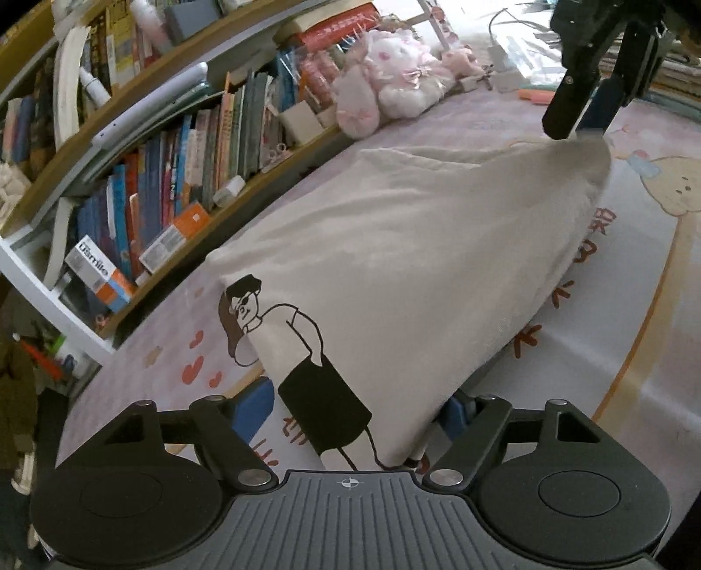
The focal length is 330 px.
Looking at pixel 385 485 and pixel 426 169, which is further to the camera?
pixel 426 169

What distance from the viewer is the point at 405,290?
0.202 metres

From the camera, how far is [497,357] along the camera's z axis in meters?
0.150

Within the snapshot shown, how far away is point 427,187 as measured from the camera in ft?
0.851

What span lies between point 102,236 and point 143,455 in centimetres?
60.6

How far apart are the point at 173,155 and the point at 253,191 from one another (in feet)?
0.557

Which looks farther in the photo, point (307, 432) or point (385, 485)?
point (307, 432)

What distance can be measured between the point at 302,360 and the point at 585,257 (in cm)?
19.3

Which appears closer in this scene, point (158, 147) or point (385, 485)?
point (385, 485)

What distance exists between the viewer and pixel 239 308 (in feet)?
0.928

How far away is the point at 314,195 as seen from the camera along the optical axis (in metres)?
0.360

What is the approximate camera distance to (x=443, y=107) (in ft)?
1.522

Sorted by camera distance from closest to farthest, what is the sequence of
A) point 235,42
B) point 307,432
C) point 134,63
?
point 307,432 < point 134,63 < point 235,42

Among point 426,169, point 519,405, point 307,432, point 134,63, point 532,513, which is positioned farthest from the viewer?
point 134,63

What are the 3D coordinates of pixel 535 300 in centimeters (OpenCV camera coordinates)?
(9.3, -0.1, 14.7)

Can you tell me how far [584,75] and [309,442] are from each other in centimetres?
24.8

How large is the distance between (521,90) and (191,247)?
1.913 feet

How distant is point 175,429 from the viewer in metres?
0.079

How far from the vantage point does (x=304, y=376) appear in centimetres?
20.1

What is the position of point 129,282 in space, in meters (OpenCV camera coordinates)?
(-0.410, -0.035, 0.503)

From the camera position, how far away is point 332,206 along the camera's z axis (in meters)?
0.316

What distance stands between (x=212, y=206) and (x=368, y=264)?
0.447 metres

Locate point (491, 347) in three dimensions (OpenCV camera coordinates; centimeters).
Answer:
(6.8, 2.2, 14.8)
